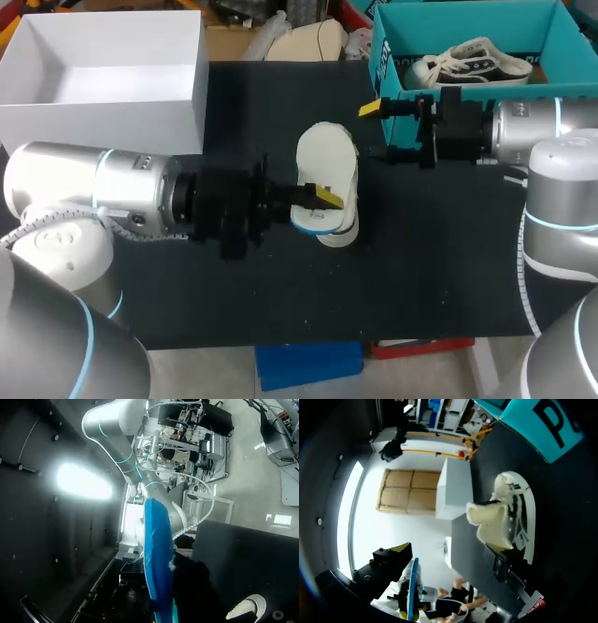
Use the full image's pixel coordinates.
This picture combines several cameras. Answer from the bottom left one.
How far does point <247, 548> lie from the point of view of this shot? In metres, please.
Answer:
0.268 m
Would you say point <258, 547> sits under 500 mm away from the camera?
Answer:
yes
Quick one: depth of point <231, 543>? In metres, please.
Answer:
0.369 m
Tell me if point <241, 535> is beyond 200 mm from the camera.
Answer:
yes
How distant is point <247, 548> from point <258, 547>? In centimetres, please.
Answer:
5.4 cm
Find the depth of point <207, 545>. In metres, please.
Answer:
0.588 m
